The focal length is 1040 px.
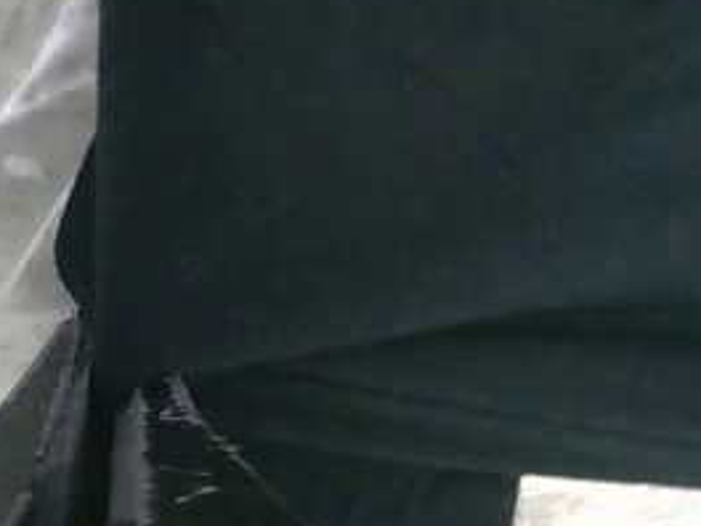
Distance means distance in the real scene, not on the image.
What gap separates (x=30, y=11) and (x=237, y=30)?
4.2 centimetres

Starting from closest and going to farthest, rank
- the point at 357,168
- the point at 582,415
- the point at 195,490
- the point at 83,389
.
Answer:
the point at 195,490 < the point at 83,389 < the point at 357,168 < the point at 582,415

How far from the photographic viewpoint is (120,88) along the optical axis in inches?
7.82

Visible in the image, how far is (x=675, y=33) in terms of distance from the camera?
251 millimetres

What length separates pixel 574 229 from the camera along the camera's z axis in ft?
0.833

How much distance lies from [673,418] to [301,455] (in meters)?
0.097

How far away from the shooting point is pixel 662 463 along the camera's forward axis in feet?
0.972

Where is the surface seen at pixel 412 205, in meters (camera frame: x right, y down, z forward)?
(0.013, -0.013, 0.236)

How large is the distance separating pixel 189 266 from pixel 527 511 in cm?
16.7

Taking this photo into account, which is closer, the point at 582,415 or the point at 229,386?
the point at 229,386

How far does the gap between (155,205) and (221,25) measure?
0.039m

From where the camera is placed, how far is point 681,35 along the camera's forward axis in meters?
0.251

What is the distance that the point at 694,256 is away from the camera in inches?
10.63

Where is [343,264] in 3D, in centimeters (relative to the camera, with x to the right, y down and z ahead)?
(-0.2, 0.0, 23.1)

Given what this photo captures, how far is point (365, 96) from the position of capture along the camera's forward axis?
0.737 feet

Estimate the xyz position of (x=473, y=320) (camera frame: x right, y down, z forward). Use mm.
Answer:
(27, 13, 251)

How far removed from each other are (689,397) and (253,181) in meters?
0.133

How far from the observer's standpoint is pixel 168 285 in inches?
8.38

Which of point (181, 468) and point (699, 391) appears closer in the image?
point (181, 468)

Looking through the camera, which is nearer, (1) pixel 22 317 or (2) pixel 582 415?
(1) pixel 22 317

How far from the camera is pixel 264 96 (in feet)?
0.703

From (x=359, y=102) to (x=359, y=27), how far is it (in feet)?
0.051

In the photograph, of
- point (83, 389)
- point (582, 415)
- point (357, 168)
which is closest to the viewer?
point (83, 389)
